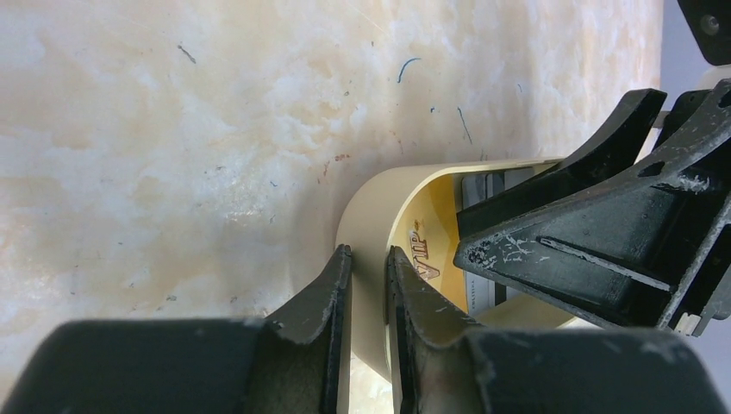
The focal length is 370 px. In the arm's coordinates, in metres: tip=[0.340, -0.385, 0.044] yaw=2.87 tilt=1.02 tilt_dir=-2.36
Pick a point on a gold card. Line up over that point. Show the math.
Gold card: at (427, 250)
Where the gripper would land: (333, 247)
Gap right in the image: about 0.048 m
Gap up in the image: about -0.005 m
Image right, in the arm's axes = (cos(yaw), sin(yaw)) = (cos(2.87), sin(2.87)) = (-0.963, 0.268)
Image up, in the arm's axes = (-sin(yaw), cos(yaw)) = (-0.268, -0.963)
Move = gap right * image right + gap up * image up = 0.048 * (-0.963, 0.268) + (-0.005) * (-0.268, -0.963) = (-0.045, 0.018) m
New position = tip + move = (0.340, -0.385) + (-0.045, 0.018) = (0.295, -0.367) m
Distance to move = sqrt((-0.045)^2 + 0.018^2) = 0.048 m
Lined up before the move (within 0.02 m)? 0.048 >= 0.02, so no
